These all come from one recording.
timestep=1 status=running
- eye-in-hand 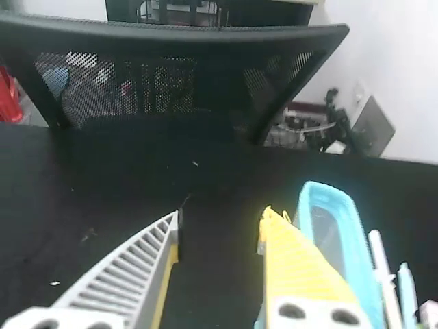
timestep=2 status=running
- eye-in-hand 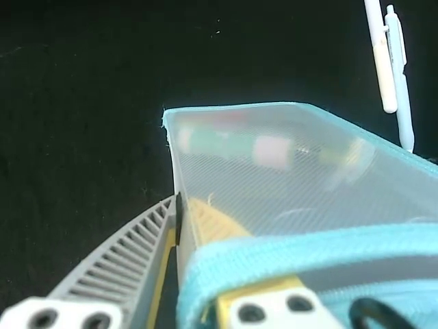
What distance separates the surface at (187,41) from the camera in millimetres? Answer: 302 mm.
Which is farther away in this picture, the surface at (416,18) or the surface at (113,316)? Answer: The surface at (416,18).
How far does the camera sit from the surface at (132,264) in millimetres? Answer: 97 mm.
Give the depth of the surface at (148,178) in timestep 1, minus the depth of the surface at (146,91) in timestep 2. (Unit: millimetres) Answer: 174 mm.
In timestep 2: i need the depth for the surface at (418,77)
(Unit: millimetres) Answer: 296 mm.
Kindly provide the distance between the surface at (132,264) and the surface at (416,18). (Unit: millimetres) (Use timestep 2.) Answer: 355 mm.
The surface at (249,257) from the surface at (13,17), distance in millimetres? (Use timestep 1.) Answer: 415 mm.
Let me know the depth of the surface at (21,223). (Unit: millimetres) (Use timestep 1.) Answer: 396 mm.
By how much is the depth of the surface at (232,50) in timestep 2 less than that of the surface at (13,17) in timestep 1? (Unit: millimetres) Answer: 84 mm.
